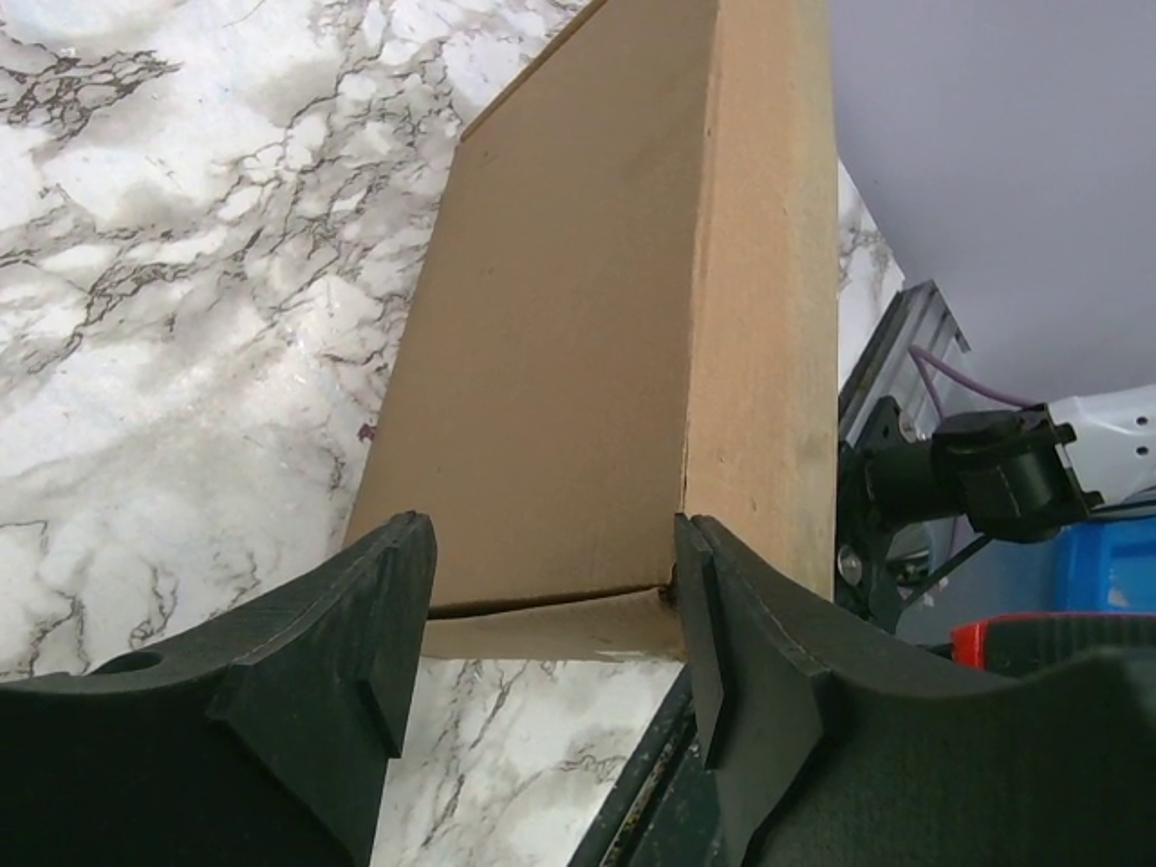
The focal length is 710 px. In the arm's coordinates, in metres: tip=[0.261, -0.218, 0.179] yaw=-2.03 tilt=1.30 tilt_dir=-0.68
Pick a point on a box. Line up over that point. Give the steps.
Box: at (616, 360)
Spot straight below the gripper: (297, 607)
Gap right in the picture ≈ 0.027 m
Gap up in the picture ≈ 0.051 m
Picture right, in the arm's axes = (cos(yaw), sin(yaw)) = (cos(-2.03), sin(-2.03)) = (-0.443, -0.896)
Picture up, in the arm's axes = (-sin(yaw), cos(yaw)) = (0.896, -0.443)
Move = gap right × picture right + gap up × picture up = 0.027 × (-0.443, -0.896) + 0.051 × (0.896, -0.443) = (0.034, -0.047) m
New position = tip + move = (0.261, -0.218) + (0.034, -0.047) = (0.295, -0.265) m
Distance to move = √(0.034² + (-0.047)²) = 0.058 m
Lined up before the move (within 0.02 m)? 0.058 ≥ 0.02, so no
